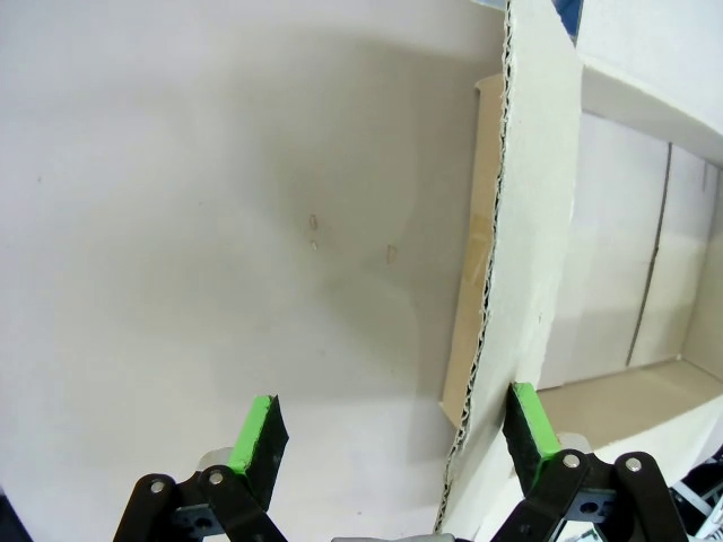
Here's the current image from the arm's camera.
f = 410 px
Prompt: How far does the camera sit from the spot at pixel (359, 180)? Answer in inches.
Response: 10.2

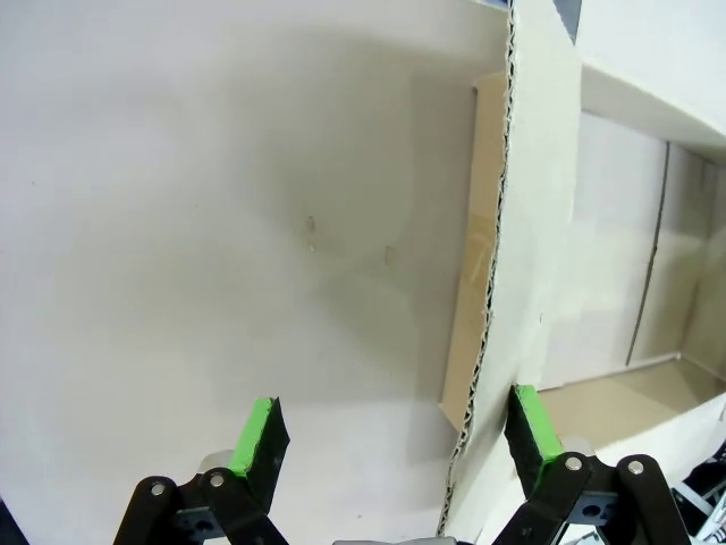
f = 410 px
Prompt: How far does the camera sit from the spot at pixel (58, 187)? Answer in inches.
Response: 8.3

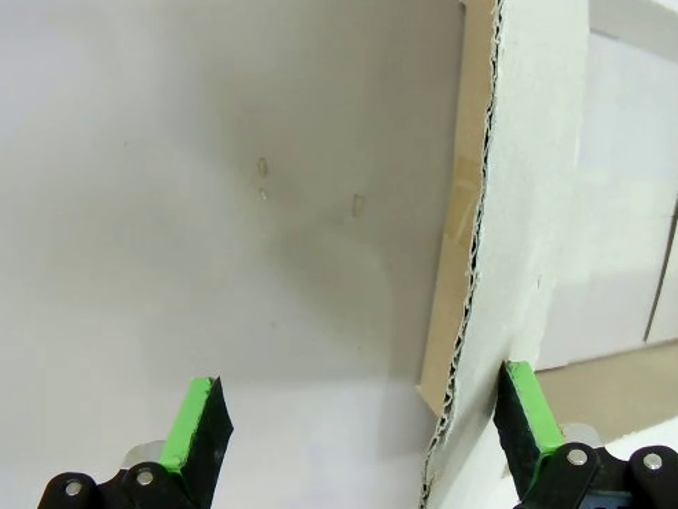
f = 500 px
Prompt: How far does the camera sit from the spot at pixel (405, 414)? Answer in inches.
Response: 13.3

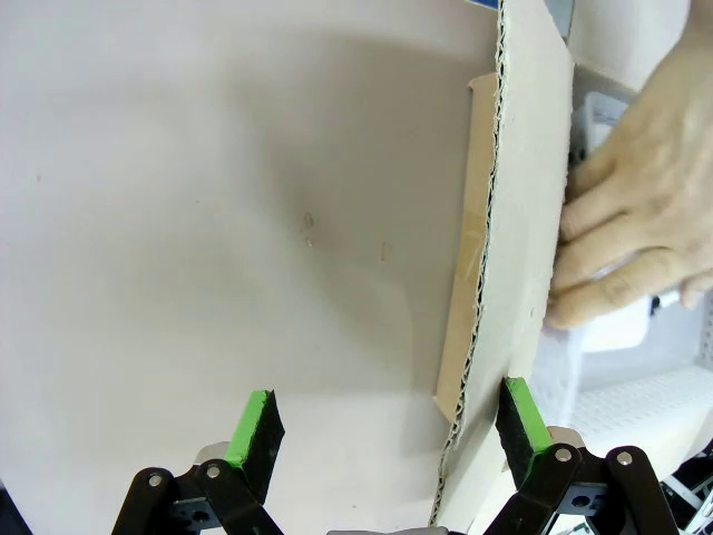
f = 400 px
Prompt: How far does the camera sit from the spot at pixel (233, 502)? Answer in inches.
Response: 3.2

